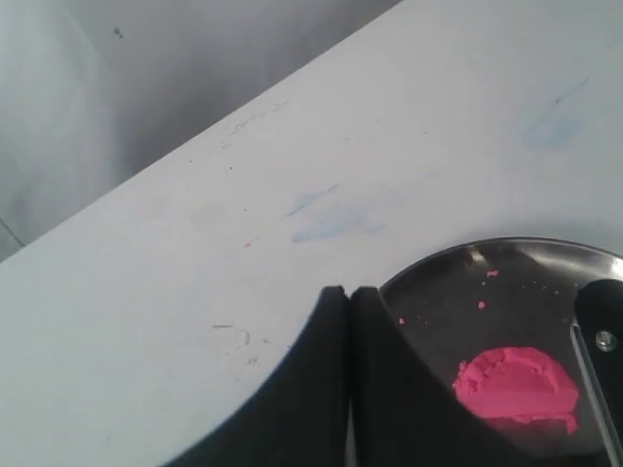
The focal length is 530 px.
Prompt: Am I right that the pink dough at pixel x=518, y=385 is wider than 2 cm? True or false?
Response: True

